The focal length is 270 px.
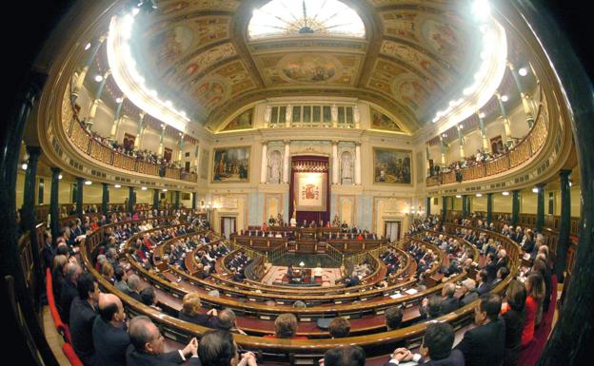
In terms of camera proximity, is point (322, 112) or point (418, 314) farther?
point (322, 112)

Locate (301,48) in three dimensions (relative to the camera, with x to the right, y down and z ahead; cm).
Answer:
(28, -875, 1781)

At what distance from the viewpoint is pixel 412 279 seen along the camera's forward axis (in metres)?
7.66

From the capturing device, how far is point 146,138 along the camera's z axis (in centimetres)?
1898

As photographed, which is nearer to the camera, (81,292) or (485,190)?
(81,292)

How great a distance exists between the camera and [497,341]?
2.04 m

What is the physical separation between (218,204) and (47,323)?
19447 mm

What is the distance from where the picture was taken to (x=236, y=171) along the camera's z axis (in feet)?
75.2

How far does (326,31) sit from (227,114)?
36.1 feet

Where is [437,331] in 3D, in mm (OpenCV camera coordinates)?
(931, 985, 1812)

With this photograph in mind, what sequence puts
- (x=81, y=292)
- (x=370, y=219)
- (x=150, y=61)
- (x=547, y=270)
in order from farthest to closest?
1. (x=370, y=219)
2. (x=150, y=61)
3. (x=547, y=270)
4. (x=81, y=292)

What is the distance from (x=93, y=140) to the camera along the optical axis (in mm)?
10828

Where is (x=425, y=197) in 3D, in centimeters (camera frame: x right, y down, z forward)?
(975, 109, 2080)

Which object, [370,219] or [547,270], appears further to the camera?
[370,219]

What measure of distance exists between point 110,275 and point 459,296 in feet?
18.2

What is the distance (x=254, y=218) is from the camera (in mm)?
22000

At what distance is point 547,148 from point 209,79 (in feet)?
61.9

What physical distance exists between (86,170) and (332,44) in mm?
14949

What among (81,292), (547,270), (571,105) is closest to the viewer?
(571,105)

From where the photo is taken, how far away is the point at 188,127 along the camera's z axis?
2078 centimetres

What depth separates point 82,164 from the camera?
10164 mm

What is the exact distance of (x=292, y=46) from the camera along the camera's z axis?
17672mm

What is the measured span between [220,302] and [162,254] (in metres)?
6.34
